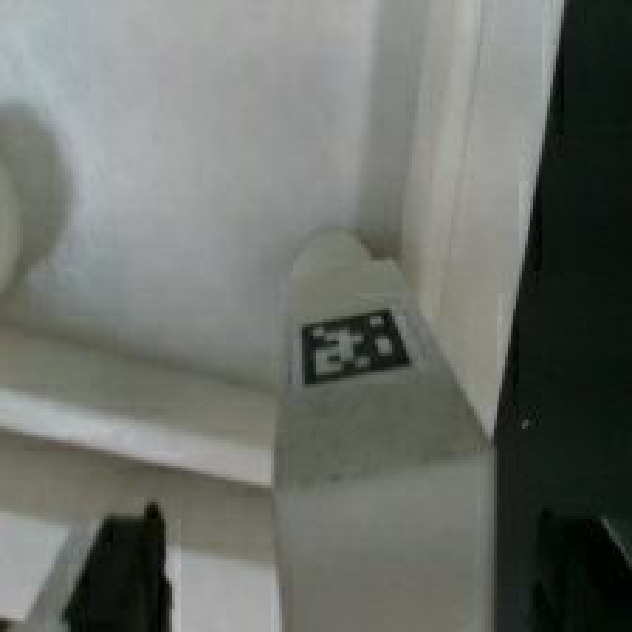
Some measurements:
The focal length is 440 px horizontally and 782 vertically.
Query: In this picture, how far from the camera is the spot at pixel (368, 455)?
Result: roughly 6.5 centimeters
Query: How far away does the spot at pixel (153, 489) sit from the point where this was shot?
Result: roughly 14.6 centimeters
Query: How far back from the lens is the spot at pixel (18, 447)?
Result: roughly 14.2 centimeters
Query: delta depth the spot at pixel (610, 139) vs the spot at pixel (430, 404)?
Result: roughly 7.8 centimeters
